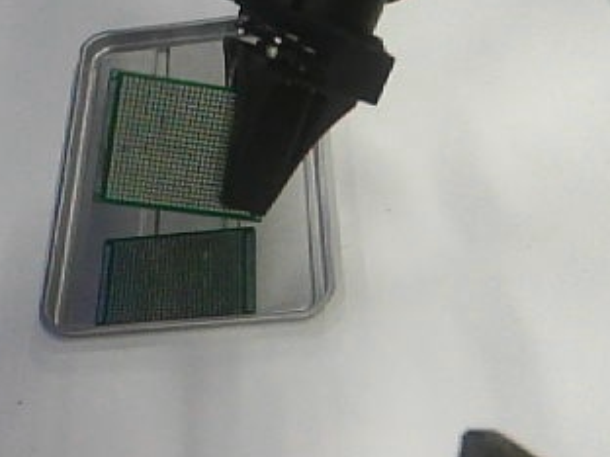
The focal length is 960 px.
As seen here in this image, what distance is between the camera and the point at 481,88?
552 millimetres

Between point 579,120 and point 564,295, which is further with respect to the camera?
point 579,120

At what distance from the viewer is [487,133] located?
0.529 m

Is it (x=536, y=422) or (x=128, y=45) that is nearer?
(x=536, y=422)

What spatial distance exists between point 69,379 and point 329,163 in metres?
0.181

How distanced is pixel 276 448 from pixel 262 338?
5.7 centimetres

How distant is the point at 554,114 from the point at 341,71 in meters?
0.196

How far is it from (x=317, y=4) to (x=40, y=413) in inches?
8.52

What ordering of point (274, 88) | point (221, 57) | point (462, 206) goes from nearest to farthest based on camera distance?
point (274, 88) → point (462, 206) → point (221, 57)

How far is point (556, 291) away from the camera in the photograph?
0.460m

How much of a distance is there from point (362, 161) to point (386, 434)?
0.163 metres

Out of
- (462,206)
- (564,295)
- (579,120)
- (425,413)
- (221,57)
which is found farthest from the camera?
(221,57)

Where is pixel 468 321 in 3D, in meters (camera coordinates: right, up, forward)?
(0.074, -0.043, 0.451)

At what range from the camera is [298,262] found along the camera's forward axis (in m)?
0.476

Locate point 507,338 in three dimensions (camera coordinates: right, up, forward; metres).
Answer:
(0.090, -0.050, 0.445)

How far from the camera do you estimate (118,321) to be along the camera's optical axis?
1.497 ft

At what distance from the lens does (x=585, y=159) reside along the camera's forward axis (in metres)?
0.513

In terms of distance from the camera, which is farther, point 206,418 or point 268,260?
point 268,260

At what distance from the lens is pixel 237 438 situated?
1.367ft

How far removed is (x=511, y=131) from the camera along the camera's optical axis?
0.530 meters

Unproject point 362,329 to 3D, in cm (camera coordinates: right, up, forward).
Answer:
(2.7, -4.7, 45.1)

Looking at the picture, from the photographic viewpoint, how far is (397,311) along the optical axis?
1.499 ft

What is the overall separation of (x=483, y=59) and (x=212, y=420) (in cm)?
27.0
